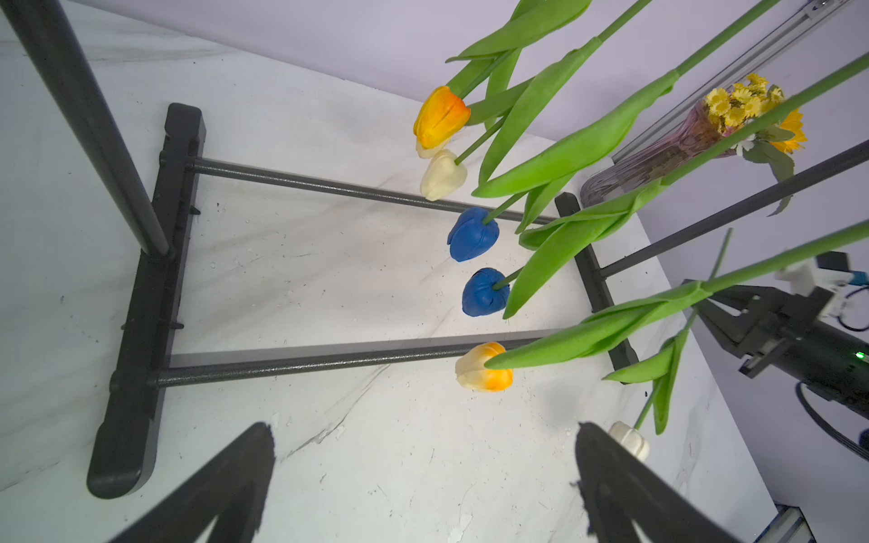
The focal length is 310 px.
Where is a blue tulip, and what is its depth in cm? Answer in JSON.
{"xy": [472, 238], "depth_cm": 24.3}
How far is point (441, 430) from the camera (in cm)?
31.6
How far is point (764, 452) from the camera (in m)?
0.56
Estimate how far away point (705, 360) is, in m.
0.60
